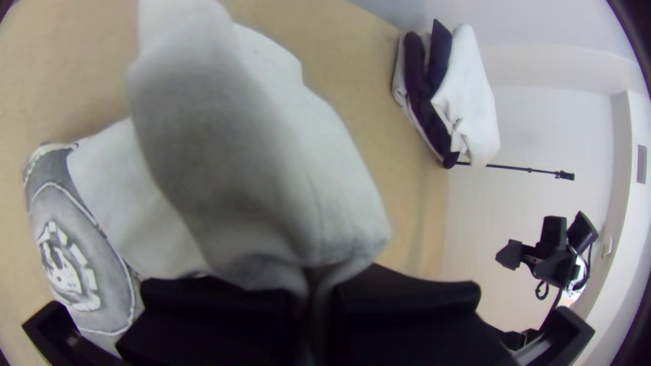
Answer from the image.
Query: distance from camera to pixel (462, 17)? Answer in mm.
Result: 444 millimetres.
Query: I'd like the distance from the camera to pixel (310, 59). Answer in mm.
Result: 260 millimetres.
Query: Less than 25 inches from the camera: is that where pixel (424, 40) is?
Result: Yes.
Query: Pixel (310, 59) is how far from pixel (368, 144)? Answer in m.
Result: 0.156 metres.
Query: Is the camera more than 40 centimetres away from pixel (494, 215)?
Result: Yes.
